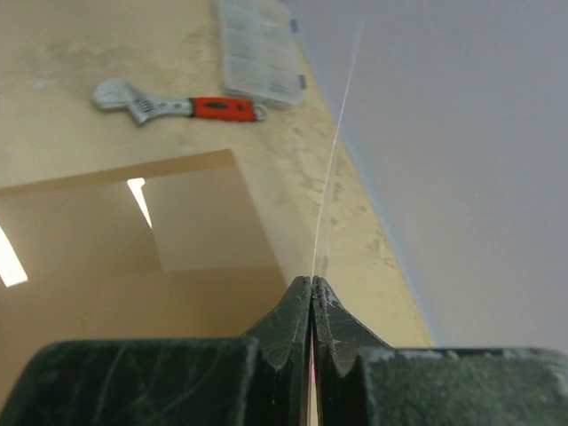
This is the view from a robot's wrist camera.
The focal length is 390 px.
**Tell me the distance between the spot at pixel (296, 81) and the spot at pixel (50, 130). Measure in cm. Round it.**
37 cm

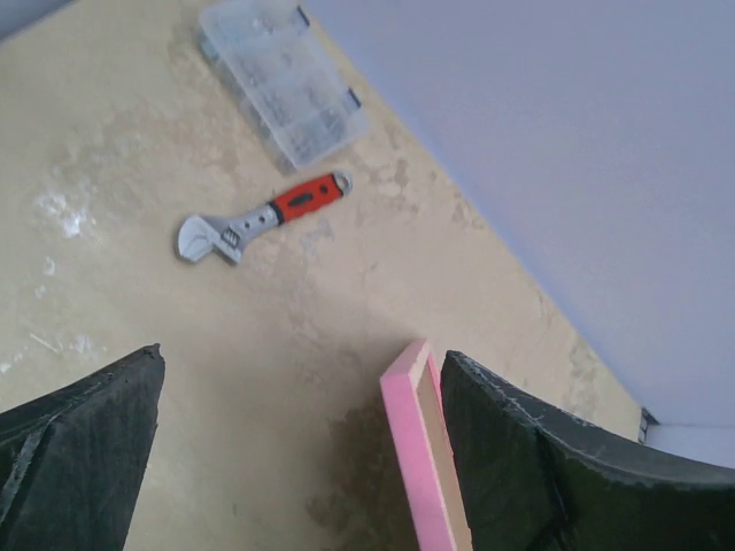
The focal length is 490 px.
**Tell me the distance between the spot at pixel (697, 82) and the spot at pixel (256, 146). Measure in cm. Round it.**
50 cm

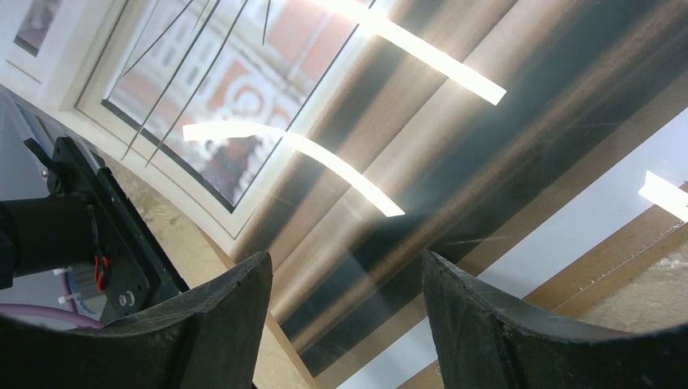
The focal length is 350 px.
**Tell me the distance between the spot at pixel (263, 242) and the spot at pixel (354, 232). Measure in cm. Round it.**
6 cm

